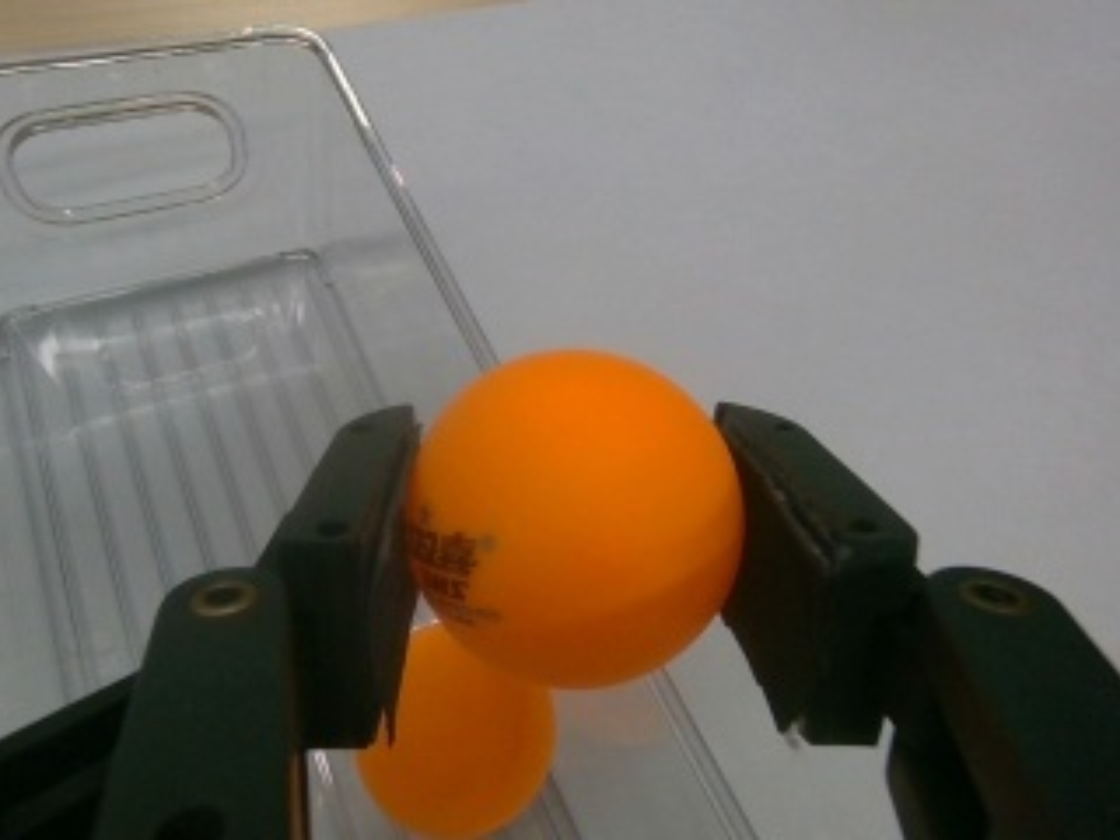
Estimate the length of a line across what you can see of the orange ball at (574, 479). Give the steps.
Actual size ≈ 3.1 cm
Opposite edges: (574, 351), (574, 684)
Size in the image = 684 − 351 = 333 px
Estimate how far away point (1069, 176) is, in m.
0.32
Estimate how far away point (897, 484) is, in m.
0.23
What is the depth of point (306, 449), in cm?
20.1
